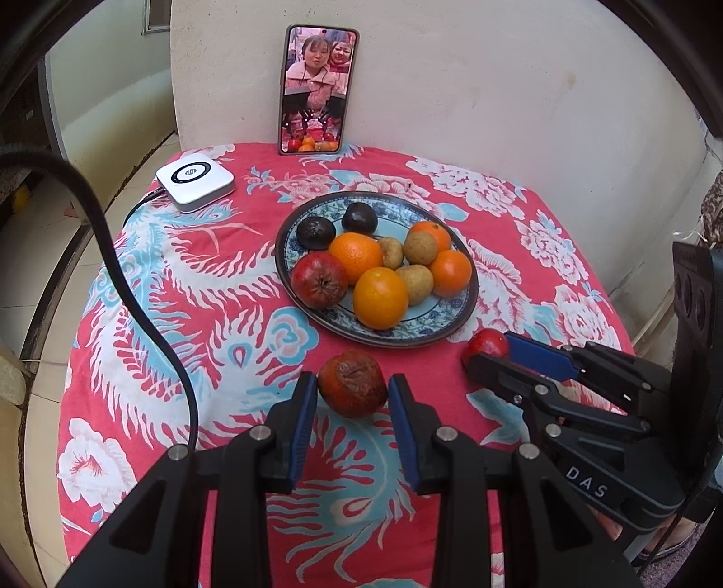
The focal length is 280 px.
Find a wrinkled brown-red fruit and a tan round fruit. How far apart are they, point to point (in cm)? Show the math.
Wrinkled brown-red fruit: pixel (350, 380), depth ~ 11.3 cm
Tan round fruit: pixel (418, 278), depth ~ 16.5 cm
Difference in the image plane ~ 6.4 cm
Depth difference = 16.5 - 11.3 = 5.2 cm
Straight-line distance = sqrt(difference in the image plane**2 + depth difference**2) = sqrt(6.4**2 + 5.2**2) = 8.2 cm
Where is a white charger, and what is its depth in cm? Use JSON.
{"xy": [194, 180], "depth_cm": 20.9}
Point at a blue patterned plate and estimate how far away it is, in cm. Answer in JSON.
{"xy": [430, 321], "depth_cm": 17.5}
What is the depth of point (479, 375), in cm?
14.0
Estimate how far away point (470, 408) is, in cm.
15.0
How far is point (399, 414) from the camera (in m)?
0.096
